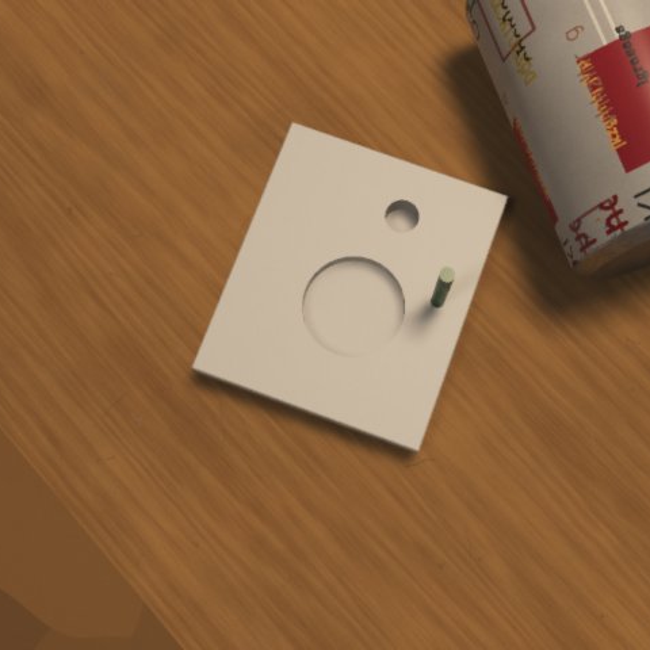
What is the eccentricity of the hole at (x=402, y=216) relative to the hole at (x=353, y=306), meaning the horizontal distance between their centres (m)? 0.038 m
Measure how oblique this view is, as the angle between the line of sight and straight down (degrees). 11 degrees
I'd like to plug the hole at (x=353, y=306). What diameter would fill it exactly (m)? 0.037 m
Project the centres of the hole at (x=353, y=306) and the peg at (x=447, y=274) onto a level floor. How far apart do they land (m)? 0.030 m
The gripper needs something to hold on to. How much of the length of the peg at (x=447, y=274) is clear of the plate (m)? 0.038 m
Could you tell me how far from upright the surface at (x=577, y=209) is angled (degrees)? 21 degrees
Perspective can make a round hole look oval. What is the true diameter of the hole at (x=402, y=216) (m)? 0.013 m
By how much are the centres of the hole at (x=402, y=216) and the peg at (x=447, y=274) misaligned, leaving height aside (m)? 0.034 m
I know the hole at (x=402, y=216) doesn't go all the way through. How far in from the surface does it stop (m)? 0.011 m
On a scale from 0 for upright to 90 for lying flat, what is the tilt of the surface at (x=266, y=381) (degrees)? 90 degrees
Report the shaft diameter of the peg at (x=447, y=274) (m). 0.005 m
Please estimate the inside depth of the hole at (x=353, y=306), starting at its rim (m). 0.006 m
